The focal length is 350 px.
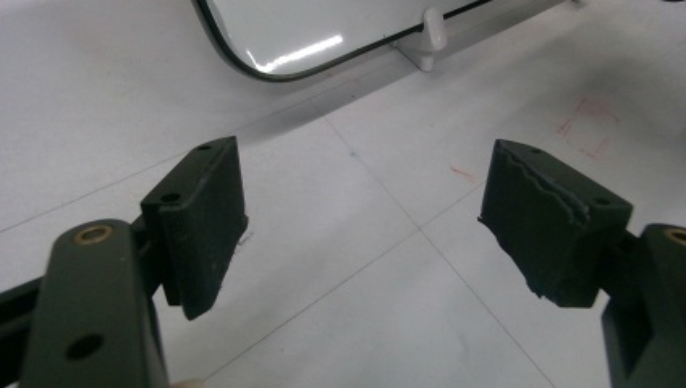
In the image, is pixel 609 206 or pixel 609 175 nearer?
pixel 609 206

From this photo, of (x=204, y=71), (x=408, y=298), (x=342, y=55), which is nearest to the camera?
(x=408, y=298)

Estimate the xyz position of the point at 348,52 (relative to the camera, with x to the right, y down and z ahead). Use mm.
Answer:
(3, -71, 175)

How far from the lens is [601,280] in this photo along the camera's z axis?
7.6 centimetres

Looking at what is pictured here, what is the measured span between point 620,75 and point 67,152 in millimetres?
333

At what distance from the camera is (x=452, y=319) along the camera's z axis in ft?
0.468

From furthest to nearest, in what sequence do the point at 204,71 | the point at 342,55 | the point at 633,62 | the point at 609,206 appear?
the point at 633,62 → the point at 204,71 → the point at 342,55 → the point at 609,206

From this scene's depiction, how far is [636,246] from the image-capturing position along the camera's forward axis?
0.070 metres

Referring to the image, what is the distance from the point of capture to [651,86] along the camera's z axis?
237 millimetres

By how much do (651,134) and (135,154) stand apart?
0.955 ft

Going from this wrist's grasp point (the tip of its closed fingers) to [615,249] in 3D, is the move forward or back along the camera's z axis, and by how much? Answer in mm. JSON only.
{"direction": "back", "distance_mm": 35}

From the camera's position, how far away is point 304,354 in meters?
0.129

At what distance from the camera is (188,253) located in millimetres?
74

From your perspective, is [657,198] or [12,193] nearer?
[12,193]

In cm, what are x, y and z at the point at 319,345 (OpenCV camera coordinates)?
(-0.9, 5.7, 13.2)

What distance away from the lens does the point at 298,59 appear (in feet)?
0.532

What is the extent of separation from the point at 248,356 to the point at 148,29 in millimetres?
192

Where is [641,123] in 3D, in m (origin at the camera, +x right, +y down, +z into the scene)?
(0.187, -0.044, 0.218)

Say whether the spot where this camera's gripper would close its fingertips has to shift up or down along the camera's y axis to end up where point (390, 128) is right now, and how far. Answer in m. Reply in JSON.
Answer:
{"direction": "up", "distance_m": 0.031}

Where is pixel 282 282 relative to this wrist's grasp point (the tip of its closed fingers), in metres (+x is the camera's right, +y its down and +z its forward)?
(-0.029, 0.040, 0.034)

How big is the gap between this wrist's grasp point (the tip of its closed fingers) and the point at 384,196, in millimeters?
62

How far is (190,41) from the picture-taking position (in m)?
0.205

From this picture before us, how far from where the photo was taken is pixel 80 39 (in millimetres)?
195

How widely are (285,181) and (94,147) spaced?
90 millimetres

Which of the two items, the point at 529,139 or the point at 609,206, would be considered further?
the point at 529,139

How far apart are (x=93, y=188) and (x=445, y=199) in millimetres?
161
